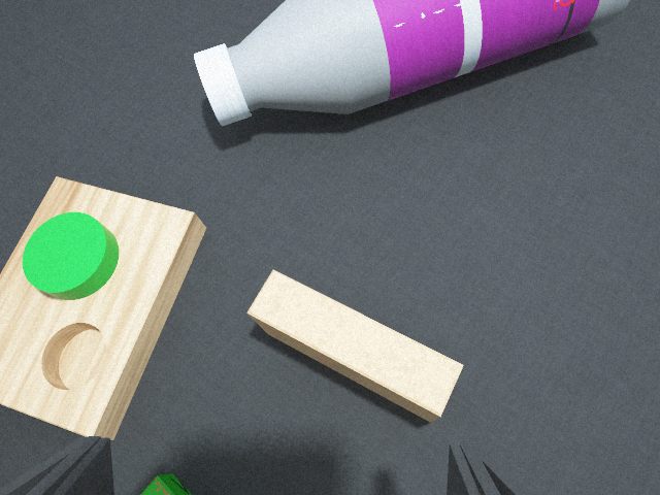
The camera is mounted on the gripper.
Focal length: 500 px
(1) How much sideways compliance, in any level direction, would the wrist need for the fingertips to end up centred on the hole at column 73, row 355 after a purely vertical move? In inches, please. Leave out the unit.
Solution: 4
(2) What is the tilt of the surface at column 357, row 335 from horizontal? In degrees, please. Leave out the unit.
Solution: 0
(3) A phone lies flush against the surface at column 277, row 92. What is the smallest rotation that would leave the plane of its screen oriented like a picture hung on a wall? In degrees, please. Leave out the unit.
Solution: 13
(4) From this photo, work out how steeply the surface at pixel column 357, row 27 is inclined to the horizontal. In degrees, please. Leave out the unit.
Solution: 36
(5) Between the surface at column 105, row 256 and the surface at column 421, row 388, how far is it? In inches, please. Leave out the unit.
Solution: 5
